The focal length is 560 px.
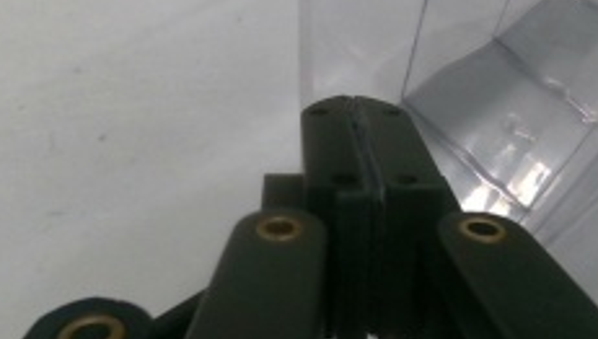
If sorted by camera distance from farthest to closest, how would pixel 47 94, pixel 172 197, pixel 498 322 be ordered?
1. pixel 47 94
2. pixel 172 197
3. pixel 498 322

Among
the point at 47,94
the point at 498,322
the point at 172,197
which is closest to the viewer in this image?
the point at 498,322

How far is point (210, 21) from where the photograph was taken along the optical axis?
7.53 inches

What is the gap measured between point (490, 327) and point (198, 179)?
107mm

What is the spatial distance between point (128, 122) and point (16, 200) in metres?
0.037

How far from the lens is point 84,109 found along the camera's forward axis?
17.1 centimetres

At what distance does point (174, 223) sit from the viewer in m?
0.149

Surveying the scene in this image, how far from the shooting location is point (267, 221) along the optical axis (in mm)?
83

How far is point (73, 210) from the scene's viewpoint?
0.498ft

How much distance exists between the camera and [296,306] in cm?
6.5

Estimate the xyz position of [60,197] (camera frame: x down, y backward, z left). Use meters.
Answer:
(0.008, -0.154, 0.065)

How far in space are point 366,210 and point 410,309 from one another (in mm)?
18

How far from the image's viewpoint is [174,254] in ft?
0.474

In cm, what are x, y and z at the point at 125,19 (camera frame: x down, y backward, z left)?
(-5.0, -19.2, 5.8)

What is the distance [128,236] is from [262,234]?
7.9 cm

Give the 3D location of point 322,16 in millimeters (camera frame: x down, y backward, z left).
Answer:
(-52, -195, -8)

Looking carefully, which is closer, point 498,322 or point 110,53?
point 498,322

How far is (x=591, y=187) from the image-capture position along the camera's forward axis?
15.7 centimetres

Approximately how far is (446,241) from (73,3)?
16.7 centimetres

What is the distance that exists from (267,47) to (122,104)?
0.162ft

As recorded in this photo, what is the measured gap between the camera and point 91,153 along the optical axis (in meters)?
0.162

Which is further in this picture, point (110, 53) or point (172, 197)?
point (110, 53)
